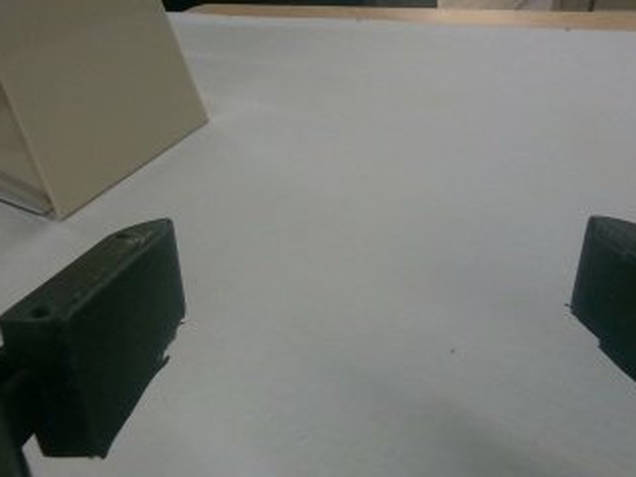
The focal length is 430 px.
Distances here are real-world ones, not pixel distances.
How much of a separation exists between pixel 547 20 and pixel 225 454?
1.409ft

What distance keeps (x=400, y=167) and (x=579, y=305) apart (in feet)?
0.533

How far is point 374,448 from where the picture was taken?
0.131 metres

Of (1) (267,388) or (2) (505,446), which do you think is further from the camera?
(1) (267,388)

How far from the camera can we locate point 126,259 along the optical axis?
0.257ft

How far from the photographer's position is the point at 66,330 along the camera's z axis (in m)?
0.063

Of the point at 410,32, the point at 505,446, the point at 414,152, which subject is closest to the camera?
the point at 505,446

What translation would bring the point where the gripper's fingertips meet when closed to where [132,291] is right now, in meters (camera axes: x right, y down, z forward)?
(-0.049, 0.001, -0.033)

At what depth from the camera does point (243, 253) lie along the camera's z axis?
215 mm

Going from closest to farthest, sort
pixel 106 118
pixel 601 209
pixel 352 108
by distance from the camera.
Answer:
1. pixel 601 209
2. pixel 106 118
3. pixel 352 108

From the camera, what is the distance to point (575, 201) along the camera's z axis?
0.643 feet

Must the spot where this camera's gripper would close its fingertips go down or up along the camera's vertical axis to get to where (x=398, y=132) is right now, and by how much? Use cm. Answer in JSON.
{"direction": "up", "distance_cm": 7.6}

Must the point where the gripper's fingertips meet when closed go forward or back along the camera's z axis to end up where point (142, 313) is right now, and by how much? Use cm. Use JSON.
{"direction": "back", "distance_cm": 3.0}

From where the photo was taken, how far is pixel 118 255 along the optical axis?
7.9 centimetres

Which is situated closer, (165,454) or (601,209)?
(165,454)

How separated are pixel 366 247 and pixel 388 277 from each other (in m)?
0.022

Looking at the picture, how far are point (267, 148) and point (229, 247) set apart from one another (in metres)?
0.093

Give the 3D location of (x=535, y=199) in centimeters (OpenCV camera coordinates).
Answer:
(10.6, -1.9, 20.2)

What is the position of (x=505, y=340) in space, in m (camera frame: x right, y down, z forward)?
(0.067, 0.036, 0.149)

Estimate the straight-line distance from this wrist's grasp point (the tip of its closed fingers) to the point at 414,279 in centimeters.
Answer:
7.4

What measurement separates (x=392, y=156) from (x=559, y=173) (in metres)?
0.090

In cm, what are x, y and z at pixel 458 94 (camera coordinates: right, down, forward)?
(9.8, -10.0, 29.3)

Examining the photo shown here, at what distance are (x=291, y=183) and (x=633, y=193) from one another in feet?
0.570

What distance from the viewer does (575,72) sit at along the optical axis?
0.942ft

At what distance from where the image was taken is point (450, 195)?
0.216 meters

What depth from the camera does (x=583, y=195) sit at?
0.649ft

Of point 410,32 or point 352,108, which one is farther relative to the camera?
point 410,32
